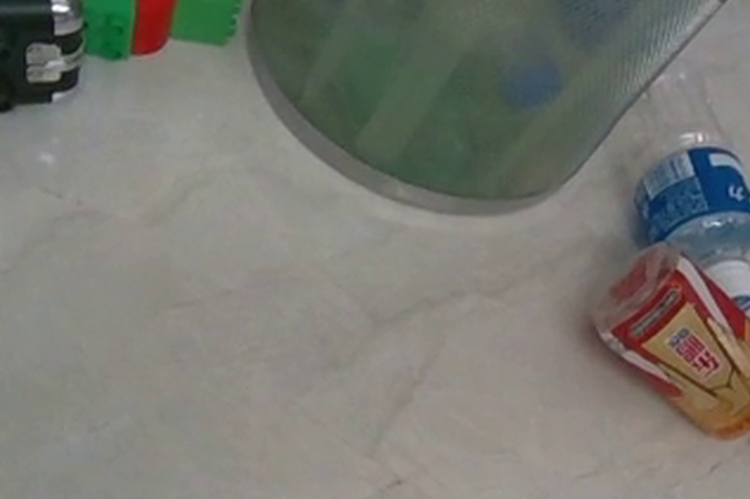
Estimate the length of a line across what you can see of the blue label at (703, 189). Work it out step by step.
True span ~ 6.0 cm
Endpoints: (637, 203), (744, 181)
Span in the image = sqrt((744 - 637)**2 + (203 - 181)**2) = 109 px
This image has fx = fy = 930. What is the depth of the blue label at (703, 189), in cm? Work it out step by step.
Depth = focal length * true span / span in the image = 930 * 6.0 / 109 = 51.2 cm
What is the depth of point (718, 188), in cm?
50.9
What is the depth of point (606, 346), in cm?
49.9
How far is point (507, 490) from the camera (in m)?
0.428
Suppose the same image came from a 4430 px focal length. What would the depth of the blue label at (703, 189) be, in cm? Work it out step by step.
Depth = focal length * true span / span in the image = 4430 * 6.0 / 109 = 243.9 cm
